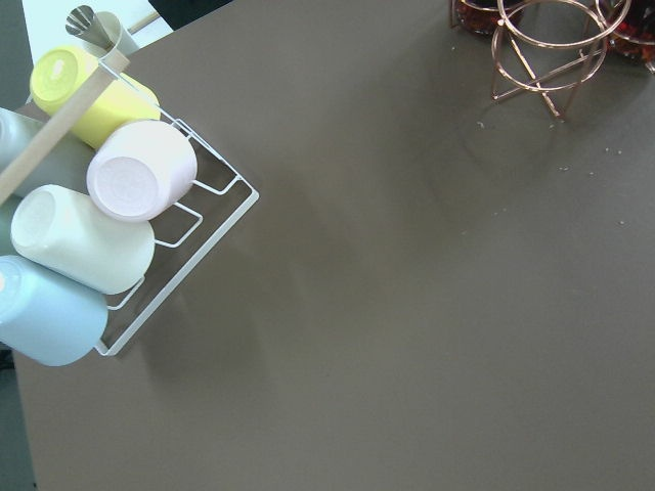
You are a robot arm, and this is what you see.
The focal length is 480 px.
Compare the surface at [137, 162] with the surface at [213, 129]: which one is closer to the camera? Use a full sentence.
Out of the surface at [137, 162] and the surface at [213, 129], closest to the camera is the surface at [137, 162].

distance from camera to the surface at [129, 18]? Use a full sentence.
Measured from the camera, the surface at [129, 18] is 28.2in away.

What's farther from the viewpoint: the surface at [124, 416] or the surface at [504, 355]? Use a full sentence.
Of the pair the surface at [124, 416] and the surface at [504, 355], the one farther out is the surface at [124, 416].

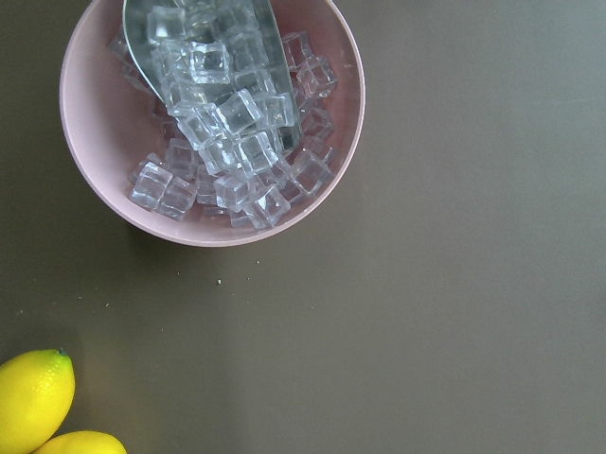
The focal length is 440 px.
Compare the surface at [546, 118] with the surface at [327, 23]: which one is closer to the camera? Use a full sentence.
Out of the surface at [546, 118] and the surface at [327, 23], closest to the camera is the surface at [327, 23].

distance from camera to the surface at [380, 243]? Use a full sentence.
Measured from the camera, the surface at [380, 243] is 15.1in away.

